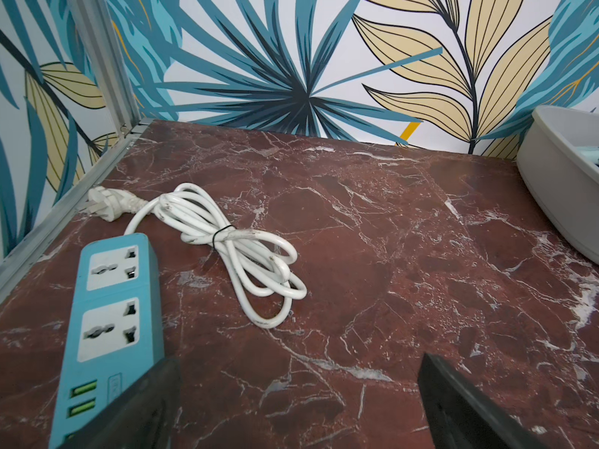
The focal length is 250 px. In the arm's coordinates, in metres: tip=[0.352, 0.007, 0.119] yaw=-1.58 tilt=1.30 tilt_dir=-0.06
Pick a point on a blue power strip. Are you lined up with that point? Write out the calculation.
Blue power strip: pixel (116, 311)
Spot straight below the gripper: (275, 430)
Gap right in the image: about -0.119 m
Gap up in the image: about 0.056 m
Image right, in the arm's axes = (cos(yaw), sin(yaw)) = (cos(-1.58), sin(-1.58)) = (-0.009, -1.000)
Image up, in the arm's axes = (-sin(yaw), cos(yaw)) = (1.000, -0.009)
Move = gap right * image right + gap up * image up = -0.119 * (-0.009, -1.000) + 0.056 * (1.000, -0.009) = (0.057, 0.118) m
Target = tip + move = (0.352, 0.007) + (0.057, 0.118) = (0.409, 0.125) m
Length of the move = sqrt(0.057^2 + 0.118^2) = 0.131 m
Lined up (within 0.02 m)? 0.131 >= 0.02, so no
